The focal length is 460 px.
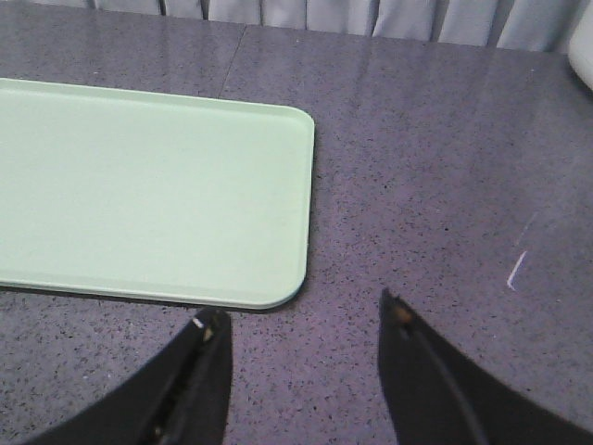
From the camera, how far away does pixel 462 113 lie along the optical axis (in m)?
0.543

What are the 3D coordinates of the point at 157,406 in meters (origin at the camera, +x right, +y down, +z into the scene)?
(-0.021, 0.030, 0.071)

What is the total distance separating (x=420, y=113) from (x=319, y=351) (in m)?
0.339

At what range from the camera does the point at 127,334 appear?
0.305m

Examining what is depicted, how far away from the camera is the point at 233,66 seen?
1.939 ft

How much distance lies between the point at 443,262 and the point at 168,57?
1.442 ft

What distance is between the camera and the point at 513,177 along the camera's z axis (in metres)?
0.457

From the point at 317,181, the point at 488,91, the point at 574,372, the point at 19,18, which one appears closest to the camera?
the point at 574,372

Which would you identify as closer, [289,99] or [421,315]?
[421,315]

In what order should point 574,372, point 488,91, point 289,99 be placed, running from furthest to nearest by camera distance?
1. point 488,91
2. point 289,99
3. point 574,372

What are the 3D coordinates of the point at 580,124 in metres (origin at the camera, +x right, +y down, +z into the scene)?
(0.337, -0.102, 0.540)

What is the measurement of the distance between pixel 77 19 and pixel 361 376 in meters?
0.644

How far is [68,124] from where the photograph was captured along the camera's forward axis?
467 mm

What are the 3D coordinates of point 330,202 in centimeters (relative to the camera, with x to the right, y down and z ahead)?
(3.3, -0.8, 41.2)

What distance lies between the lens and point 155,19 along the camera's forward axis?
68.5 centimetres

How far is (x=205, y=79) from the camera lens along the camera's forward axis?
56.2cm

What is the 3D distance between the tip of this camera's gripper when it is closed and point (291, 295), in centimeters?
20.9

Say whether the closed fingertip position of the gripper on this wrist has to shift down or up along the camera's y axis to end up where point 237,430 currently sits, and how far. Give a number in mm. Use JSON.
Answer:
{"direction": "down", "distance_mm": 94}

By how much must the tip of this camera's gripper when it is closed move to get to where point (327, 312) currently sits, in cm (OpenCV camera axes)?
(2.1, 4.0, 21.0)

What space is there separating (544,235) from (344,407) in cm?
24.2

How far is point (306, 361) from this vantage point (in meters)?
0.298

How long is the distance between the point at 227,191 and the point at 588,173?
14.40 inches

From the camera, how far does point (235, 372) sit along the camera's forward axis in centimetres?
29.0

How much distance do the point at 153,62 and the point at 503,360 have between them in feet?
1.676

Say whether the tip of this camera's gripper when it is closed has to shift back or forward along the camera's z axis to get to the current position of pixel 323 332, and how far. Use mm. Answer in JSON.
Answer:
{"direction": "forward", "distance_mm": 198}

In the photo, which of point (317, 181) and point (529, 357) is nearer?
point (529, 357)

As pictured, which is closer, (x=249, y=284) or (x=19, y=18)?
(x=249, y=284)
